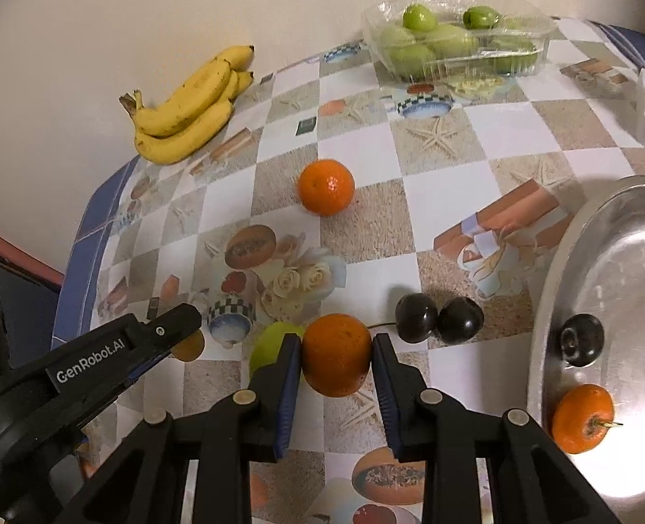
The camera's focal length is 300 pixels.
The plum at column 581, row 339 is how far from the camera (cm)? A rough figure will do.
~10 cm
How far would I have to move to get from the plum at column 581, row 339 to the green fruit at column 269, row 345 in a straight line (cm)? A rough figure will do.
~17 cm
Report the depth value at the spot at column 258, row 322. Measure in cm. A rough figure will do.
~21 cm
is the spot at column 442, row 421 closer than 4 cm to the camera
no
